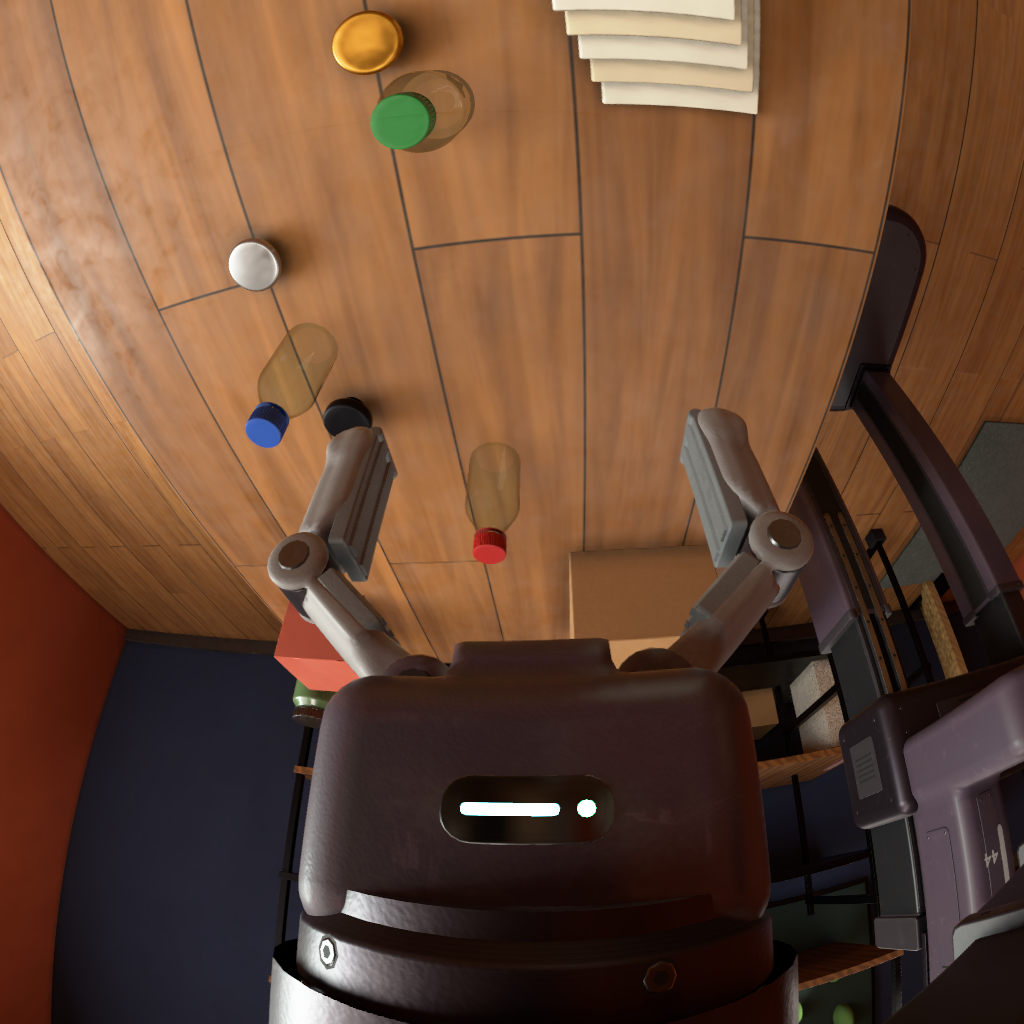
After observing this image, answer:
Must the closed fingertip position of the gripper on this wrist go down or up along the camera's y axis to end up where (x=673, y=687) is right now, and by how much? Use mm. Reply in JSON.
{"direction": "down", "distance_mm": 39}

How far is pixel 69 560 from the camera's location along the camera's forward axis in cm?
230.1

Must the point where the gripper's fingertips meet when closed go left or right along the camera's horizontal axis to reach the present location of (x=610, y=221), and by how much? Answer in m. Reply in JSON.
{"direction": "right", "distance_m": 0.074}

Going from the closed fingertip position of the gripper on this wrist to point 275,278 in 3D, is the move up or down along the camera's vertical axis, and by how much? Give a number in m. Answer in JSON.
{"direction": "up", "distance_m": 0.185}

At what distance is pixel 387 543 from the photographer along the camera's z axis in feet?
2.277

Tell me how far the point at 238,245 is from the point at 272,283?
1.88 inches

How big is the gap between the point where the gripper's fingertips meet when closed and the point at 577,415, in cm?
41.3

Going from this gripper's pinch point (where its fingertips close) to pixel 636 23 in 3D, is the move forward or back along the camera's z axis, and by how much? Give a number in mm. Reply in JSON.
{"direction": "forward", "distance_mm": 98}

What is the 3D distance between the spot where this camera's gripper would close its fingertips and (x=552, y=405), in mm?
403

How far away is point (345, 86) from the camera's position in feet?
0.895

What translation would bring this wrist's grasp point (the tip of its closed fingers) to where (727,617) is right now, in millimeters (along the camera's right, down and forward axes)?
(29, 34, -43)

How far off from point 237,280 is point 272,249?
0.048m

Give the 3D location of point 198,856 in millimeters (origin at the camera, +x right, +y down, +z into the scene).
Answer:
(-1707, 1875, 1972)

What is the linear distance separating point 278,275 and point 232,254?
0.048 metres

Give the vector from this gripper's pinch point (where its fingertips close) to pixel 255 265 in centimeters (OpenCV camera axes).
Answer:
(-22.7, -19.5, 24.9)

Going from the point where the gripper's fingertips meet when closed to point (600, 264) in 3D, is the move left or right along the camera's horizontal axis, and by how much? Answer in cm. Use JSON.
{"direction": "right", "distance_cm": 6.9}

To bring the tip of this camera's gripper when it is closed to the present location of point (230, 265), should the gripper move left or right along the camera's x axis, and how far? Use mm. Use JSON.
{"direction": "left", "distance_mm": 252}

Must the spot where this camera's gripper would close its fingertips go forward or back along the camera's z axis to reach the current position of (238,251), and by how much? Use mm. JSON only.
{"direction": "forward", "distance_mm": 237}

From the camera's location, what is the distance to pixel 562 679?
0.062 metres

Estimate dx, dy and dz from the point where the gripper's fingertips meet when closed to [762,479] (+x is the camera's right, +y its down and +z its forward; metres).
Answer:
(0.045, 0.011, -0.025)
